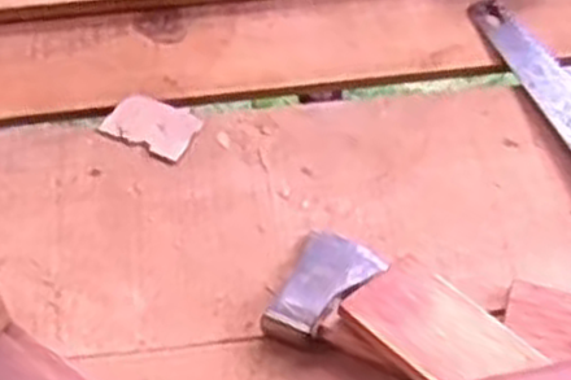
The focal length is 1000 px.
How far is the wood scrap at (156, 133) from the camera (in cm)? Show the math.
Edge pixels: (114, 108), (191, 143)
Real size ≈ 6.3 cm
Size in pixels = √((191 − 114)² + (143 − 108)²) = 85 px
Depth = focal length × real size ÷ size in pixels = 1000 × 6.3 ÷ 85 = 74.1 cm
